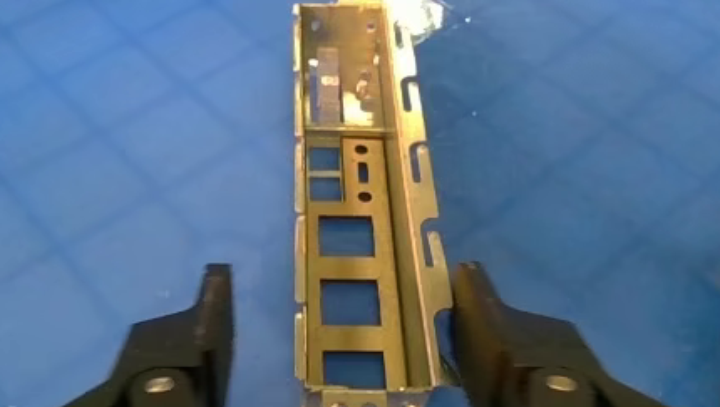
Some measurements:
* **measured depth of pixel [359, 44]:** 23.3 centimetres
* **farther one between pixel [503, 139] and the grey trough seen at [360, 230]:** pixel [503, 139]
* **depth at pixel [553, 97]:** 24.5 centimetres
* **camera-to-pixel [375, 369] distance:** 17.2 centimetres
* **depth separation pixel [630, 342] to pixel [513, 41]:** 7.4 centimetres
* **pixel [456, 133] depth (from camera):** 23.1 centimetres
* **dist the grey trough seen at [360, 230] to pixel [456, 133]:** 5.1 centimetres
